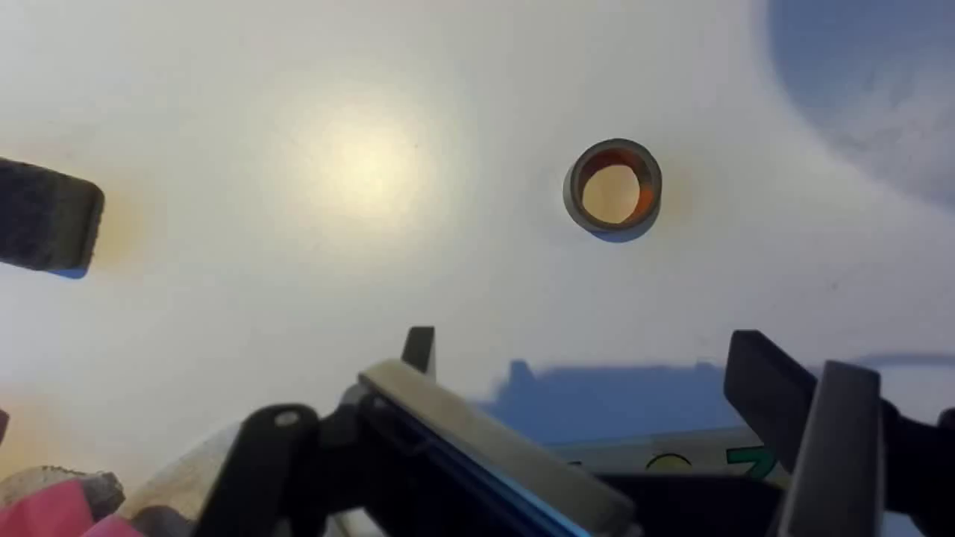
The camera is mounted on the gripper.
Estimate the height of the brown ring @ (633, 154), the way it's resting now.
It stands 1.0 inches high.
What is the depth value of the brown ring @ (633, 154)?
Looks like 10.8 inches.
